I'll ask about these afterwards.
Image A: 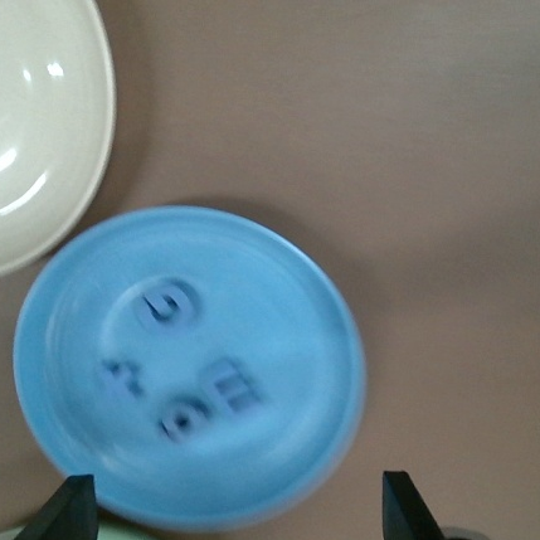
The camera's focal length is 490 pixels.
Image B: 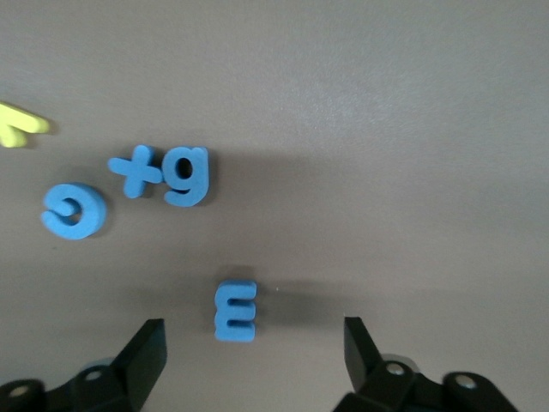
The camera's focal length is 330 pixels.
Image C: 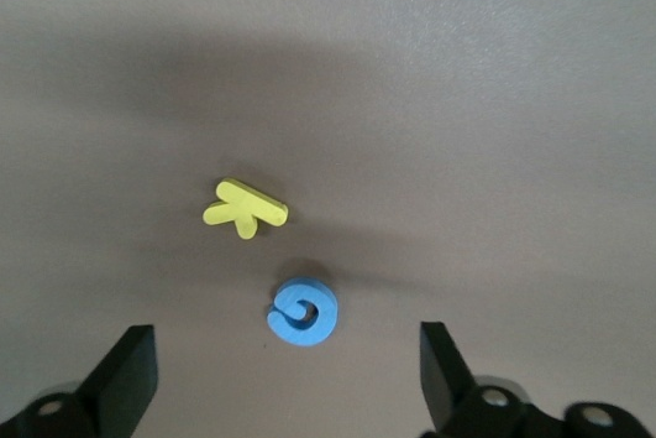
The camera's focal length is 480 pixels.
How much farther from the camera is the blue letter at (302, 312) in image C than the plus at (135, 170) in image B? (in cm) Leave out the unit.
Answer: 4.3
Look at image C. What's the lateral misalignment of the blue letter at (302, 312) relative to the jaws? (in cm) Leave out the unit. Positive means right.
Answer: 0.3
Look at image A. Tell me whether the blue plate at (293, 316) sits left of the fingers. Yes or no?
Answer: no
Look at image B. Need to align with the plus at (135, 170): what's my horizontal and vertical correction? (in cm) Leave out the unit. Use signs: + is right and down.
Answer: -6.5, -7.7
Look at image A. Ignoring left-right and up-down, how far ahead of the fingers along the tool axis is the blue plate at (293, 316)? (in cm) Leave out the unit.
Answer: 13.2
